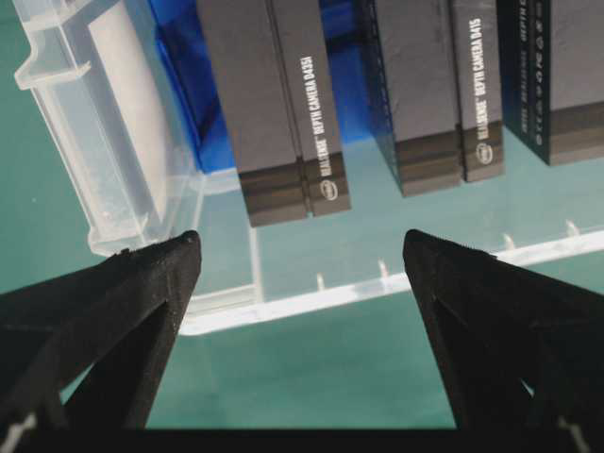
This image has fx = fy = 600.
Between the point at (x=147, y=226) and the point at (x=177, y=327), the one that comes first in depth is the point at (x=177, y=327).
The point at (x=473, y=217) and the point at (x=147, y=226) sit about 159 mm from each other.
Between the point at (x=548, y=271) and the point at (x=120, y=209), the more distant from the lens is the point at (x=548, y=271).
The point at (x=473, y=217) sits 301 mm from the camera.
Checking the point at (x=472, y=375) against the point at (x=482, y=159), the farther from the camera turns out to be the point at (x=482, y=159).
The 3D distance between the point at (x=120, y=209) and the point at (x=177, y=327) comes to 112 mm.
